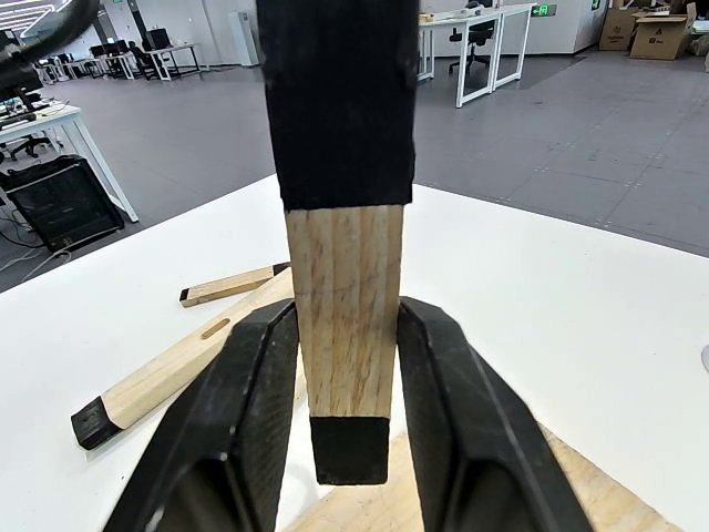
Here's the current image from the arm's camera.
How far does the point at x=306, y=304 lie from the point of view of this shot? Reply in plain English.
Its depth is about 3.5 inches.
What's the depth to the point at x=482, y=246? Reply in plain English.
Roughly 15.7 inches.
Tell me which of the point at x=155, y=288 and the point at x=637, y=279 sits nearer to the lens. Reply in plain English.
The point at x=637, y=279 is closest.
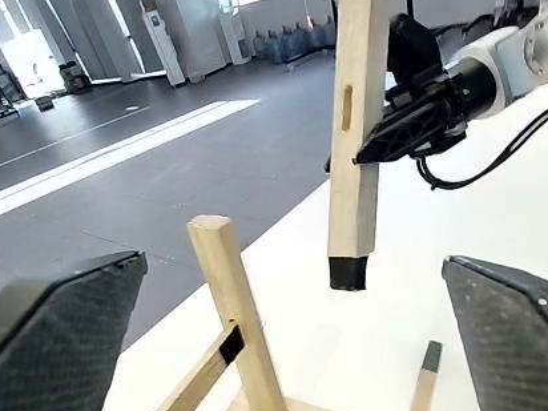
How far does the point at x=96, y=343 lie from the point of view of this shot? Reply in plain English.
Its depth is about 3.1 inches.
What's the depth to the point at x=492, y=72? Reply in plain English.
Roughly 13.6 inches.
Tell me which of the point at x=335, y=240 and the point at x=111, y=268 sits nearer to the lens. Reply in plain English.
The point at x=111, y=268 is closest.
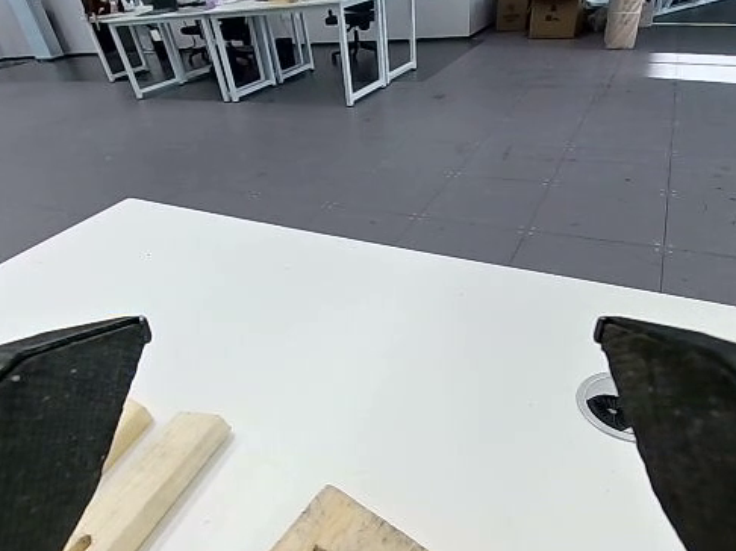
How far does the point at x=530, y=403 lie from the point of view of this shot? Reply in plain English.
Its depth is about 12.2 inches.
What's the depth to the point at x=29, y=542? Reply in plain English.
Roughly 2.4 inches.
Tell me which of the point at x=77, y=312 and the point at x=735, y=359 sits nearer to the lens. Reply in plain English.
The point at x=735, y=359 is closest.
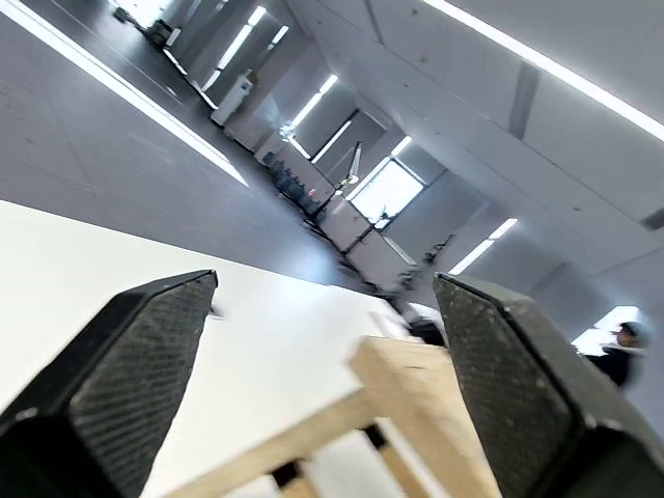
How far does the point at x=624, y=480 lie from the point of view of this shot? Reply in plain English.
Its depth is about 1.7 inches.
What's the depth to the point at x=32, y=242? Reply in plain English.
Roughly 13.7 inches.
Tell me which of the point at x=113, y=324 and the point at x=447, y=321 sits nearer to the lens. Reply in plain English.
The point at x=113, y=324 is closest.
